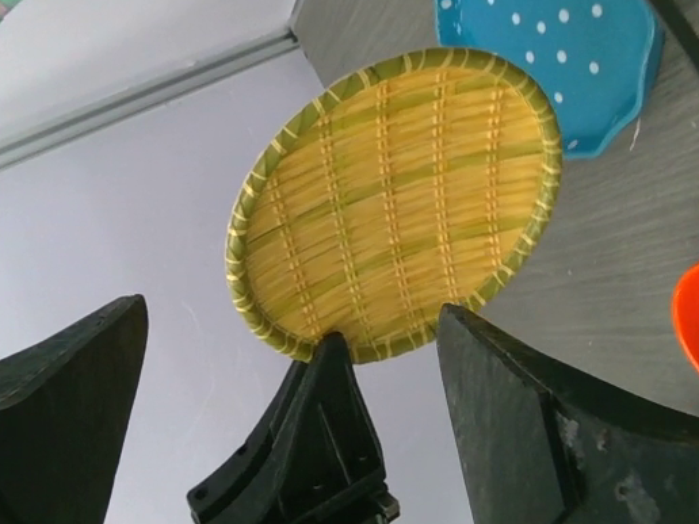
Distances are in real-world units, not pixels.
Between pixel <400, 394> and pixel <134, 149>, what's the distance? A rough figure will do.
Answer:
52 centimetres
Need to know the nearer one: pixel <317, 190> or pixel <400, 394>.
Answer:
pixel <317, 190>
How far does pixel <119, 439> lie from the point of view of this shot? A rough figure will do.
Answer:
12 centimetres
